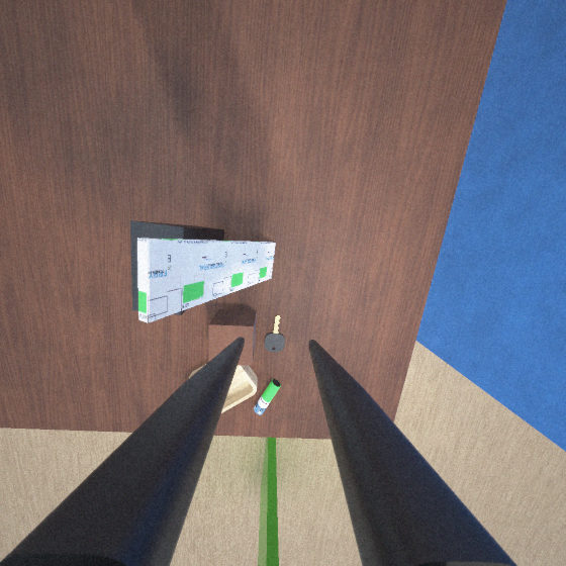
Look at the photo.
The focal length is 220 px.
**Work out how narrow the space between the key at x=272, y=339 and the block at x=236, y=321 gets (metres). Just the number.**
0.012

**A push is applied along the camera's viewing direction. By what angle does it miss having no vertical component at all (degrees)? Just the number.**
76

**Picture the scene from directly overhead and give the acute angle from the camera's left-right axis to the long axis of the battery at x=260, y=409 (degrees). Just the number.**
59

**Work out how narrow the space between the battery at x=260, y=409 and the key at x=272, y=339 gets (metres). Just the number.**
0.041

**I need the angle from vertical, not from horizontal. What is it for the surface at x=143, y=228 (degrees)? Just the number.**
90

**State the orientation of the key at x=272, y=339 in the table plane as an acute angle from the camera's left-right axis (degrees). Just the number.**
82

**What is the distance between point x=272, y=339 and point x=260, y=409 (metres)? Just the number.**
0.100

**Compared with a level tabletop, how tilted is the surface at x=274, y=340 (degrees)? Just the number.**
0

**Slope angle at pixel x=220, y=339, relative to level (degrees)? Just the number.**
0

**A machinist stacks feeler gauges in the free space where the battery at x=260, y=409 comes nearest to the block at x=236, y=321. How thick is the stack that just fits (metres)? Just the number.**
0.055

